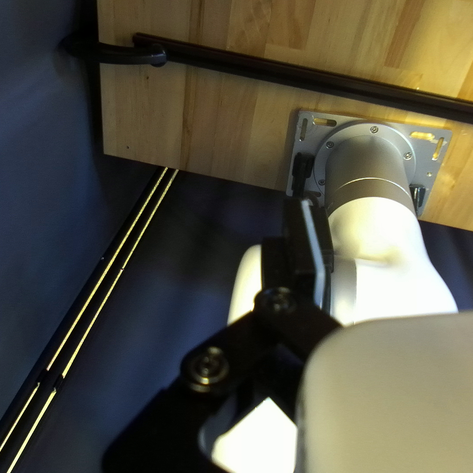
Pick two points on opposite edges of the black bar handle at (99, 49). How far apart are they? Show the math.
Physical span: about 12.0 cm
Opposite edges: (60, 44), (166, 58)
Span in the image = sqrt((166 - 60)^2 + (58 - 44)^2) = 107 px
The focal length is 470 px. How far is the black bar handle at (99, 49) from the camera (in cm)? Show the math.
Distance = focal length * physical span / span in the image = 470 * 12.0 / 107 = 52.7 cm
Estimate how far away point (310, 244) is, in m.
0.12
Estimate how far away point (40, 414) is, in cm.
61.7
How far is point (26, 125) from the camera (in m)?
0.49
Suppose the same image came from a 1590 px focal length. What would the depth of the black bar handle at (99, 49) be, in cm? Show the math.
Distance = focal length * physical span / span in the image = 1590 * 12.0 / 107 = 178.3 cm
